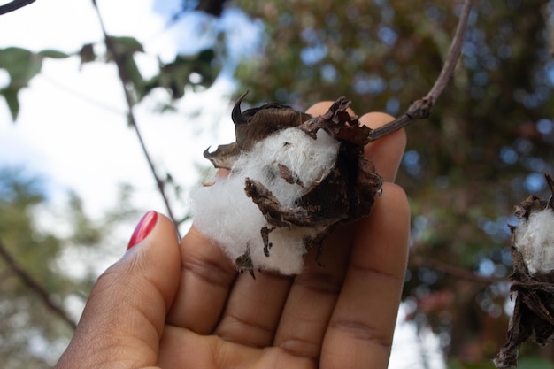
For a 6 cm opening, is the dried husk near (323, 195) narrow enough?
yes
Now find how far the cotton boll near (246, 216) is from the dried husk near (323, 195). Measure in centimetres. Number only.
2.5
